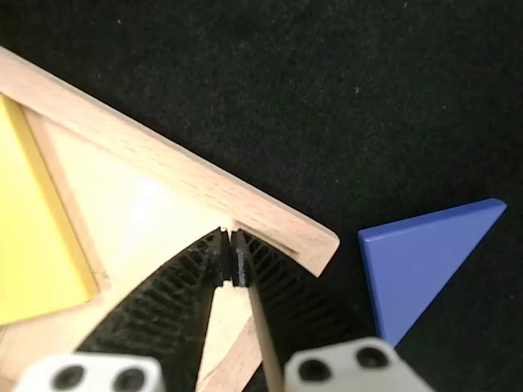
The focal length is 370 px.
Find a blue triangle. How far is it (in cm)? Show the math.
Position in the image: (413, 255)
Opposite edges: (385, 224), (451, 277)
Apparent size = sqrt((451 - 385)^2 + (277 - 224)^2) = 85 px
Actual size ≈ 2.9 cm
Distance from the camera = focal length * actual size / apparent size = 370 * 2.9 / 85 = 12.6 cm
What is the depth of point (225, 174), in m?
0.120
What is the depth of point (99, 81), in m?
0.115
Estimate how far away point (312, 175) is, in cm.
12.4
